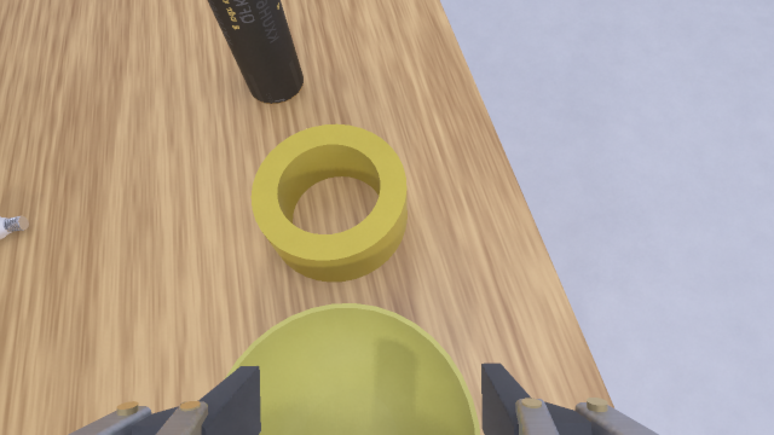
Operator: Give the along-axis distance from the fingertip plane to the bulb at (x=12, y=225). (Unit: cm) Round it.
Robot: 22 centimetres or so.
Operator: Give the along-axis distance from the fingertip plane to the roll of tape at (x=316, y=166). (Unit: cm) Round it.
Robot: 22 centimetres or so.
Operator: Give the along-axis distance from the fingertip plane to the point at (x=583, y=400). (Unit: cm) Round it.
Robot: 16 centimetres or so.
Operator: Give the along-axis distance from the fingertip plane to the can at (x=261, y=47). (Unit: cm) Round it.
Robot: 22 centimetres or so.
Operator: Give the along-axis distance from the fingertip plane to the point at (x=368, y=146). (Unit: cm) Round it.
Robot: 20 centimetres or so.
